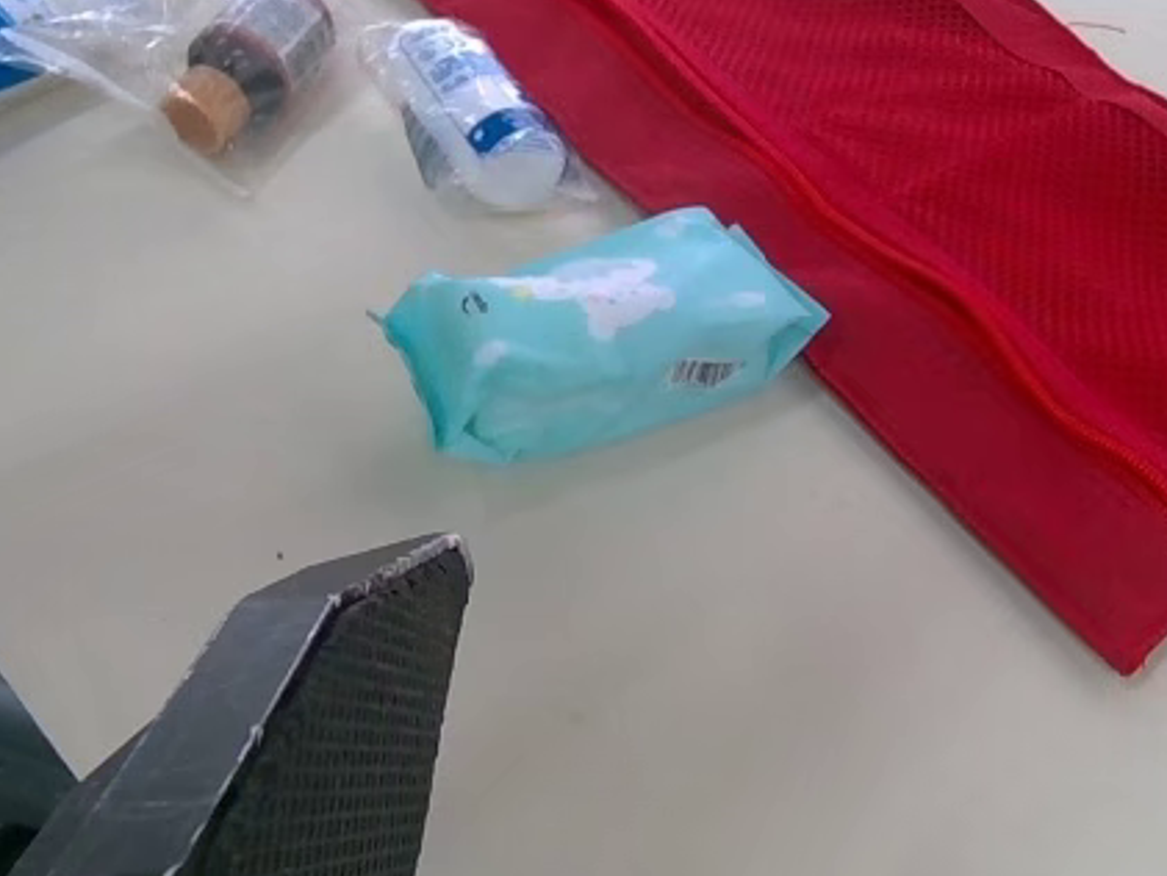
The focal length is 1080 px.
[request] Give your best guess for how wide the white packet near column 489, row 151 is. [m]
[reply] 0.037
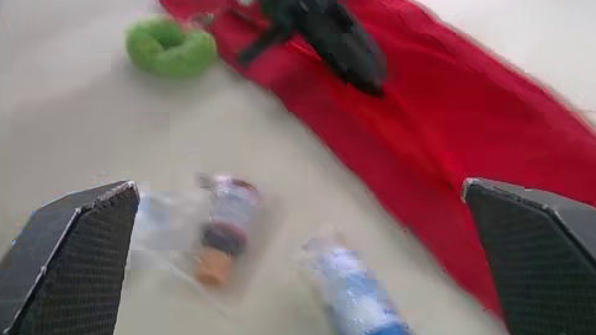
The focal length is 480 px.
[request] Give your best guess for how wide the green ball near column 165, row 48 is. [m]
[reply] 0.073
